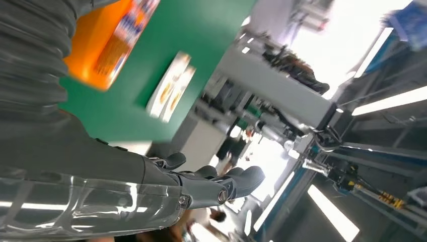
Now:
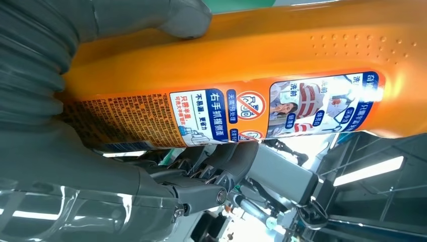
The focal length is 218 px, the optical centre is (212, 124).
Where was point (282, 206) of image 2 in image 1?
[299, 131]
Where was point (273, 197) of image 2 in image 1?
[291, 124]
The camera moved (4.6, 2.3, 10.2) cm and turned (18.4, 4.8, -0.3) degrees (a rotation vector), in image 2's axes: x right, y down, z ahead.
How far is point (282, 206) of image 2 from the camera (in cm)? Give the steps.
Match in image 1: (299, 131)
Lens distortion: small
With the camera's turn undone = (299, 131) rotated by (-18.4, -4.8, 0.3) degrees = (283, 203)
Shift in y = 203 − 206 = -3 px, too small to triangulate
Depth by eye ≈ 140.5 cm
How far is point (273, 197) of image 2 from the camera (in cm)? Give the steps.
Match in image 1: (291, 124)
Lens distortion: small
With the camera's turn undone = (291, 124) rotated by (-18.4, -4.8, 0.3) degrees = (274, 196)
Shift in x = 274 − 273 = 1 px, too small to triangulate
Depth by eye ≈ 144.8 cm
